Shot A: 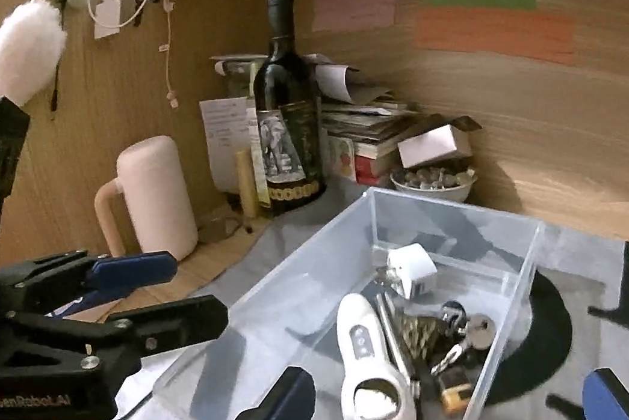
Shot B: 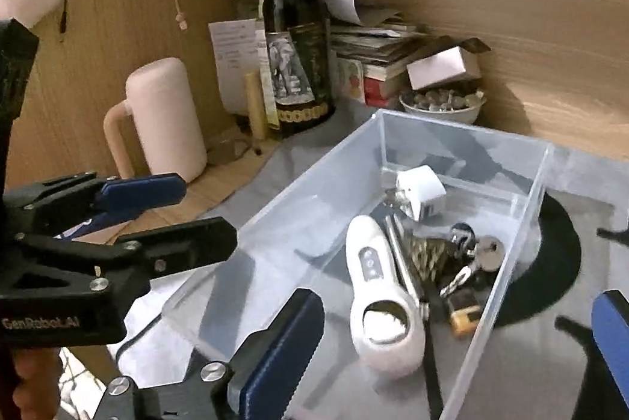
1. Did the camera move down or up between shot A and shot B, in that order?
down
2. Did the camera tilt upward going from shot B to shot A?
yes
